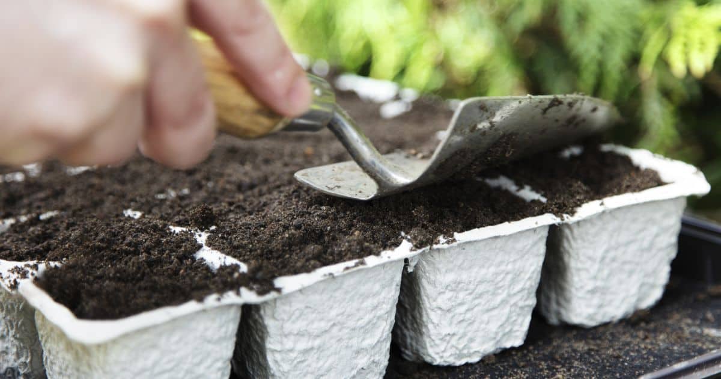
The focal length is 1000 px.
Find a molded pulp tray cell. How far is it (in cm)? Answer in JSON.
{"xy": [617, 248], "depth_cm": 39.1}
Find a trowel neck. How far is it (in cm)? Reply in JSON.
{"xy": [365, 151], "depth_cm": 34.9}
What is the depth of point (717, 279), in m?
0.446
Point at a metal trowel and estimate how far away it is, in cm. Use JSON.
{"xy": [407, 172], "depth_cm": 37.3}
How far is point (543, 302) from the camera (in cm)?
40.5
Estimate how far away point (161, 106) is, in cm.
27.6
